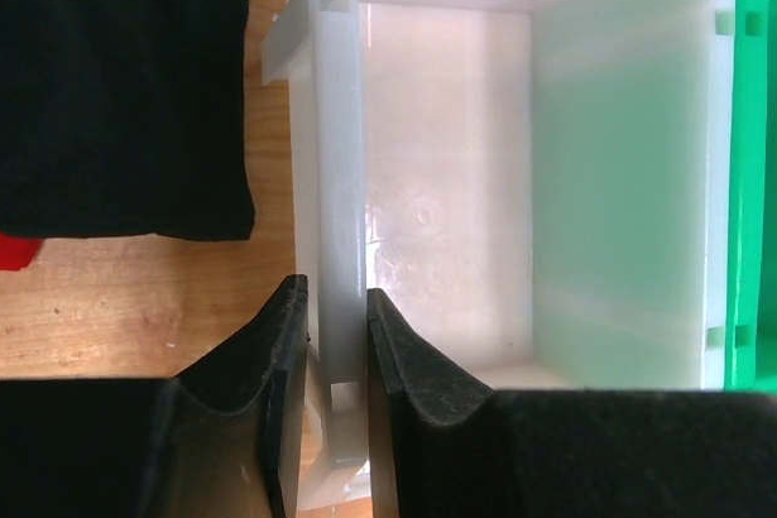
Operator: Which half of the photo could you skip when looking for the part of the cloth @ 20,46, right or left?
1) right 2) left
Robot: 1) right
Operator: After spinning the image a half circle, would the cloth @ 20,46 lie left or right of centre?
1) right 2) left
Robot: 1) right
